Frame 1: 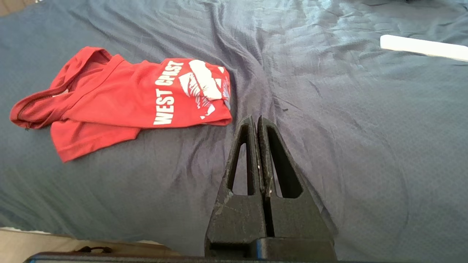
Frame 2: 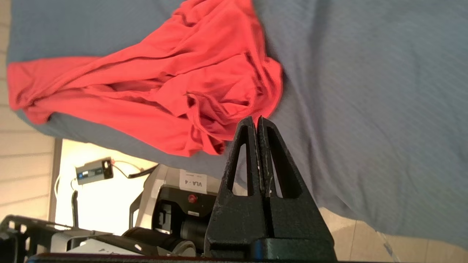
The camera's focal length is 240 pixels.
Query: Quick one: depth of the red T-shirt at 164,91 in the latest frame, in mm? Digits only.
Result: 355
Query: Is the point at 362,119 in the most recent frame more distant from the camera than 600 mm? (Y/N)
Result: N.
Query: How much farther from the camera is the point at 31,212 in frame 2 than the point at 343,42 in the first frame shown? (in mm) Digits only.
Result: 709
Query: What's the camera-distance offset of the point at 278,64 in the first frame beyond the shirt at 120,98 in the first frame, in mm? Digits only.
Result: 100
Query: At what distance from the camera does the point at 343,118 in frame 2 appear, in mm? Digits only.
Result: 287
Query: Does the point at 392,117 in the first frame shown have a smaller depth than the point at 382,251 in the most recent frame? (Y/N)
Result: Y.
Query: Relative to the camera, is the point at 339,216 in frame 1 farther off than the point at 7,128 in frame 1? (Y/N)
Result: N.
